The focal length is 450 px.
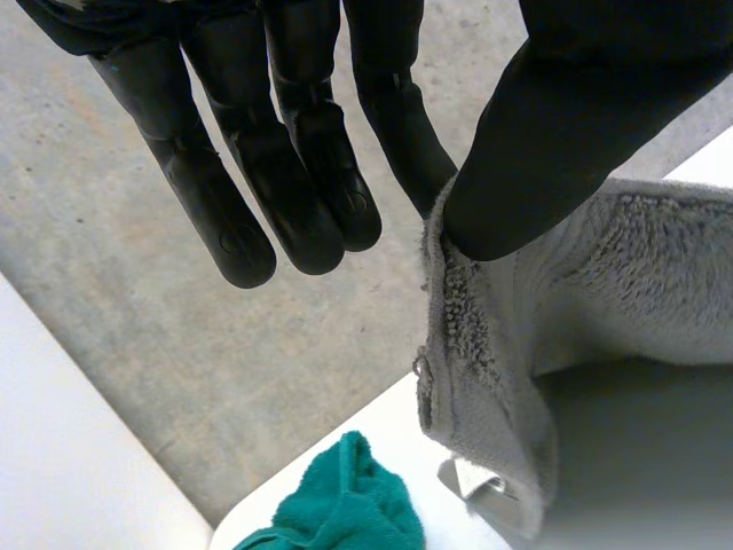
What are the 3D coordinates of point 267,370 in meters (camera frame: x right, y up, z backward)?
(-0.152, -0.139, -0.682)

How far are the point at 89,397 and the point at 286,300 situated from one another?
0.987ft

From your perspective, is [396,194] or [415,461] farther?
[396,194]

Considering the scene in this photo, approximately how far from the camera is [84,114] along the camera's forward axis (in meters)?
0.62

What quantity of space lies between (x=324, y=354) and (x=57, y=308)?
38.4 cm

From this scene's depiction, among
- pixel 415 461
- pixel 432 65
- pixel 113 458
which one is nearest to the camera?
pixel 415 461

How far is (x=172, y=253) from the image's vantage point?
0.65 meters

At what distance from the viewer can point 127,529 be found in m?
0.52

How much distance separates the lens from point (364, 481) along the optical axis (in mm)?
414

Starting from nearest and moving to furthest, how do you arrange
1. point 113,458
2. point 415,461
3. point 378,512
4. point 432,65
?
point 378,512 → point 415,461 → point 113,458 → point 432,65

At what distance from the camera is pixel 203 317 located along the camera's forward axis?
0.66 metres

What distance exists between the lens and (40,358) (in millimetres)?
582

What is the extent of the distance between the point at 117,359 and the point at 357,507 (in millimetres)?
466

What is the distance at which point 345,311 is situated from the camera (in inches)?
27.48

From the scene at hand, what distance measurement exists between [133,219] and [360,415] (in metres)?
0.44

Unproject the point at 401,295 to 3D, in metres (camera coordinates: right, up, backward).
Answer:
(0.053, -0.026, -0.712)

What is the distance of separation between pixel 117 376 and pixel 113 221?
0.732 feet

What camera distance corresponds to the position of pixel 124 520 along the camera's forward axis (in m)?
0.52

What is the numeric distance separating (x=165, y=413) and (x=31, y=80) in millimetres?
499

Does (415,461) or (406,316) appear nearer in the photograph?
(415,461)

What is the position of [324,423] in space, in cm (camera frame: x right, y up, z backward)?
(-6.7, -22.5, -70.0)

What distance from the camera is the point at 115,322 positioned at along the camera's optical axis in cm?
64.3

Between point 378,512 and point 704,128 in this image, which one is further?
point 704,128
